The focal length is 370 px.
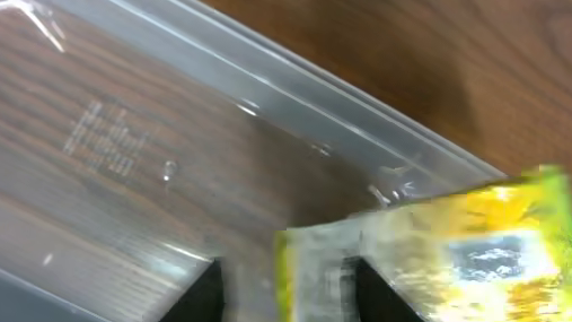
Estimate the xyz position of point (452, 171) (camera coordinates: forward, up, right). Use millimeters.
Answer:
(252, -7, 115)

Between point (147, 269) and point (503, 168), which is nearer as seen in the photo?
point (147, 269)

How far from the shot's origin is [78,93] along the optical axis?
21.9cm

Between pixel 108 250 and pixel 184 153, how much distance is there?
7.2cm

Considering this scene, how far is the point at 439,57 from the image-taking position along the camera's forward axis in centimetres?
25.5

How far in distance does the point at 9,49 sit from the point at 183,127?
112mm

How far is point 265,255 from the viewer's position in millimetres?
231

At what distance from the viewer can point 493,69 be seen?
0.261m

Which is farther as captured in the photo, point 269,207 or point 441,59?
point 441,59

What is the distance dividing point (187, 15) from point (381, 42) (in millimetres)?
131

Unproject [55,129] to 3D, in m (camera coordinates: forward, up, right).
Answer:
(0.217, 0.019, -0.137)

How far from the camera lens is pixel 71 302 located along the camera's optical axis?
0.215 m

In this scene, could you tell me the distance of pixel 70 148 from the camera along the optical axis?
0.715 feet

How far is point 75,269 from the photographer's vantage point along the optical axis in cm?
21.6

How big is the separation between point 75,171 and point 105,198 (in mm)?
24

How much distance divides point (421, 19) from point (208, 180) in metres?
0.185

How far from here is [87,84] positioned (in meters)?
0.220

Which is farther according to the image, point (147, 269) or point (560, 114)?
point (560, 114)

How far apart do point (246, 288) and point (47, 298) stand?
0.114 m

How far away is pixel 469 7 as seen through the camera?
0.261m

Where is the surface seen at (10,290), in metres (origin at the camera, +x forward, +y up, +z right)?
(0.211, -0.074, -0.157)
